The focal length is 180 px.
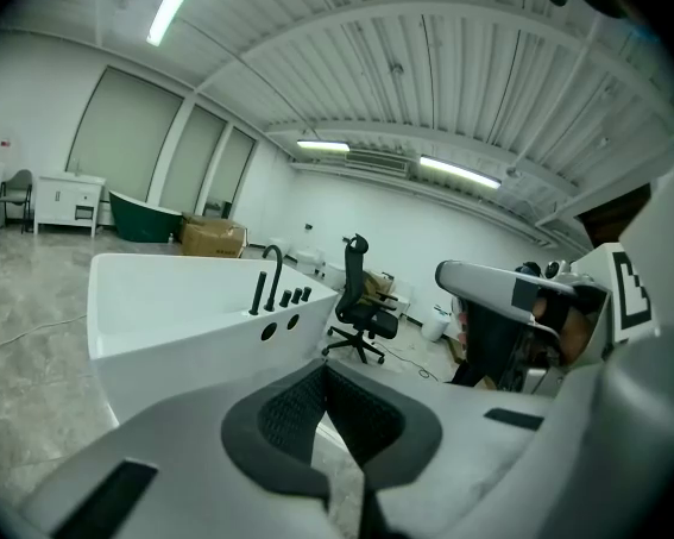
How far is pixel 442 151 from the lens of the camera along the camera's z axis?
7.533 ft

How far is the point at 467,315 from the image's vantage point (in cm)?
14.1

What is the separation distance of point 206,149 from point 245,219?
180.1cm

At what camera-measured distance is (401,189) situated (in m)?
3.597

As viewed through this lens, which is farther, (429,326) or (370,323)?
(429,326)

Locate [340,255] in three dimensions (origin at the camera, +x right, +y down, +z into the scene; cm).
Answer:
(8.5, -33.4, 418.2)

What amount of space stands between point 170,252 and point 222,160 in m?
2.274

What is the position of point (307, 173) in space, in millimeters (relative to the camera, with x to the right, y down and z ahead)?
(-792, -2665, 4573)

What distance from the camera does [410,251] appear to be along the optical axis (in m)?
3.568

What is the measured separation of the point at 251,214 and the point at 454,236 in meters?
4.579

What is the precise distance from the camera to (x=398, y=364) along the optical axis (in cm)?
186.3

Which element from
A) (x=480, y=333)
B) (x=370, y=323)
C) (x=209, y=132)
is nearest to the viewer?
(x=480, y=333)

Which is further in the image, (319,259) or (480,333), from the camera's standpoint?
(319,259)

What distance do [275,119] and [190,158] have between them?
1.819 meters

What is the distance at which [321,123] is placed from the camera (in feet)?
8.641

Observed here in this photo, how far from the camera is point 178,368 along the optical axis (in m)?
0.427

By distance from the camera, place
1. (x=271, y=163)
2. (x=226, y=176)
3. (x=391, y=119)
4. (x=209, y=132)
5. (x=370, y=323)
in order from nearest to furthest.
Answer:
(x=370, y=323) → (x=391, y=119) → (x=209, y=132) → (x=226, y=176) → (x=271, y=163)

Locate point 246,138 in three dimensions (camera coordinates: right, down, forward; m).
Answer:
(-1.961, -2.938, 3.205)

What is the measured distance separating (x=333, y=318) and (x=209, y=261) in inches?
66.53

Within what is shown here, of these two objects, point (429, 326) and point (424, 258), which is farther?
point (424, 258)

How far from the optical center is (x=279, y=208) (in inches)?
187.70

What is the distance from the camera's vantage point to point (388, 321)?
1581 mm

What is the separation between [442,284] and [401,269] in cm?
372.3
